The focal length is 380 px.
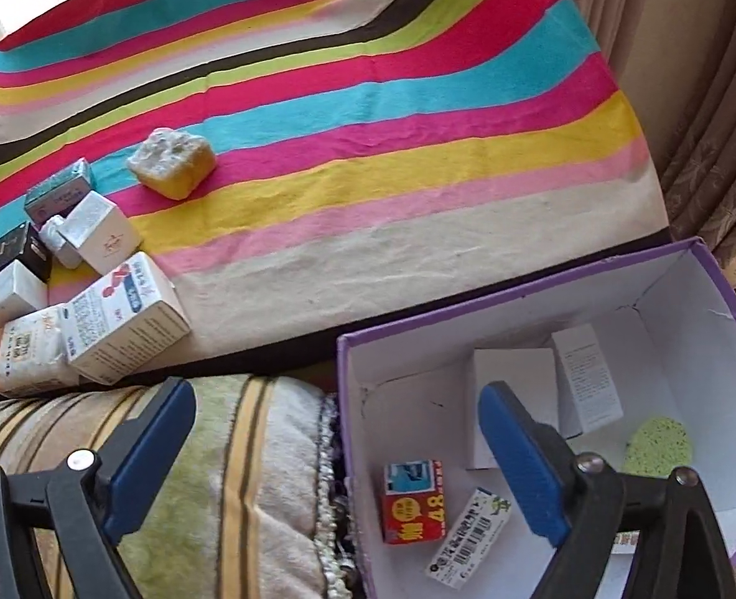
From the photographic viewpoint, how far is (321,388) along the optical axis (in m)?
0.219

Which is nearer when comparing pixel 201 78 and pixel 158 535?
pixel 158 535

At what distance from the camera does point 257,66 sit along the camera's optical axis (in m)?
0.357

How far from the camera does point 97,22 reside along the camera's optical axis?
37.6cm

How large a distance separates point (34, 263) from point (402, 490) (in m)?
0.315

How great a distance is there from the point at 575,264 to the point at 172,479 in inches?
9.75

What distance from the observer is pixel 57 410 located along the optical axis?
15.2cm

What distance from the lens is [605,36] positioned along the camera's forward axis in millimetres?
399

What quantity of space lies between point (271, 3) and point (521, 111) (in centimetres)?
41.9

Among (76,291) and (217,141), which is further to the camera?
(217,141)

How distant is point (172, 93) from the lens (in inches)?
13.50

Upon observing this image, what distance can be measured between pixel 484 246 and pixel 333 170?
11.8cm

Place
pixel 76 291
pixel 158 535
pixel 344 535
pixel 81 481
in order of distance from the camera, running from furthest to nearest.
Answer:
pixel 76 291 > pixel 344 535 > pixel 158 535 > pixel 81 481

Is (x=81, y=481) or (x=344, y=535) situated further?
(x=344, y=535)

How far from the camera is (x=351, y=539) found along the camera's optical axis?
5.94 inches

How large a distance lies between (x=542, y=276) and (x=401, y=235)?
0.092m

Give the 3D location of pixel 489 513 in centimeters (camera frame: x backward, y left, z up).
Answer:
(-22.5, -8.5, -14.7)

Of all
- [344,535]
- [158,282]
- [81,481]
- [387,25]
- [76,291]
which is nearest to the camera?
[81,481]

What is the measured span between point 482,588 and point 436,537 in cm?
7.3

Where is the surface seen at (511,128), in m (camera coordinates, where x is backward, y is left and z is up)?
(-0.286, -0.124, 0.142)

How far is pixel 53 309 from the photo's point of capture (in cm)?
18.3

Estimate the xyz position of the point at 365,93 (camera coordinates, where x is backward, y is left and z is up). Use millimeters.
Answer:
(-313, 0, 186)

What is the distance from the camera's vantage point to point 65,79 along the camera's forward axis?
38.4 centimetres
